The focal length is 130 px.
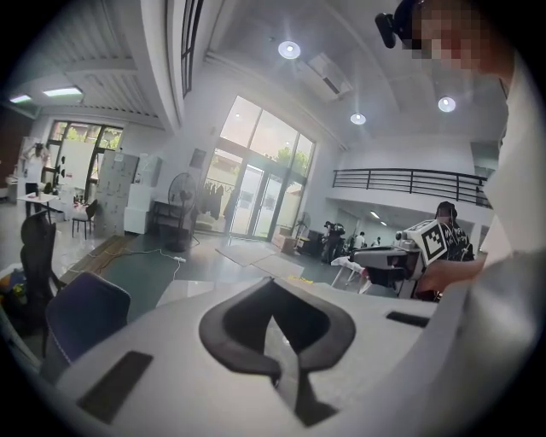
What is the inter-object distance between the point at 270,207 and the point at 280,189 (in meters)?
0.792

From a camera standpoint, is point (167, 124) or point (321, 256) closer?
point (167, 124)

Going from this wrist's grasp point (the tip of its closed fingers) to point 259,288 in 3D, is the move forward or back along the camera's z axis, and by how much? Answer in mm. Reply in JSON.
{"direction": "back", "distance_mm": 23}

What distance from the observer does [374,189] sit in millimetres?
3783

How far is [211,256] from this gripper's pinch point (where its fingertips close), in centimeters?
269.8

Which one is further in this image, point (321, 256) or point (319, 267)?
point (321, 256)

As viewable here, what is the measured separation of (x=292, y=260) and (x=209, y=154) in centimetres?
359.3

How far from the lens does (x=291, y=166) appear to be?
466.2 cm

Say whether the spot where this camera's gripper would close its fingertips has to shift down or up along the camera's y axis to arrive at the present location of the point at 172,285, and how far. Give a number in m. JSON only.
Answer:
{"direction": "down", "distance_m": 0.302}

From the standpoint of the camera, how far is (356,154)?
4.525 m

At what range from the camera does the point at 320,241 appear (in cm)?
409.5

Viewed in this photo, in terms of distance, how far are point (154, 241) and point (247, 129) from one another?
3916mm

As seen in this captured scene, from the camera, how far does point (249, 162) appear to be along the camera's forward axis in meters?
3.855

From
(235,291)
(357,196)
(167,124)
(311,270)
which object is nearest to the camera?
(235,291)

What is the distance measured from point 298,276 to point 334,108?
5514mm

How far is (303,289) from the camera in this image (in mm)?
79

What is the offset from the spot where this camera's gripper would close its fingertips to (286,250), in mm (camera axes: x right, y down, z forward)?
(514, 1120, 3972)

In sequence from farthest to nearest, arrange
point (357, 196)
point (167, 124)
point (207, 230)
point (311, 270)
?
1. point (357, 196)
2. point (207, 230)
3. point (311, 270)
4. point (167, 124)

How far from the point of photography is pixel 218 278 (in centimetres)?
177.8

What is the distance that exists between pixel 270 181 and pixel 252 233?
193.0 centimetres

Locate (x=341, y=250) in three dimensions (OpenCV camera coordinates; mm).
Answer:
(2351, 1182, 3823)

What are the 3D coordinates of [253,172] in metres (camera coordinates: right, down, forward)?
(-0.530, -1.355, 4.011)

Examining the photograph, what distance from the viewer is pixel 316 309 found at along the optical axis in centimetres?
6.3

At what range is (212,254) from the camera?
248.2 cm

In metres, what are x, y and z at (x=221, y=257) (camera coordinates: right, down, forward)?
(-1.020, 0.893, 2.511)

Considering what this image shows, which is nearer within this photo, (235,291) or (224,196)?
(235,291)

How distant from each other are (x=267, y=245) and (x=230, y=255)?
5.782ft
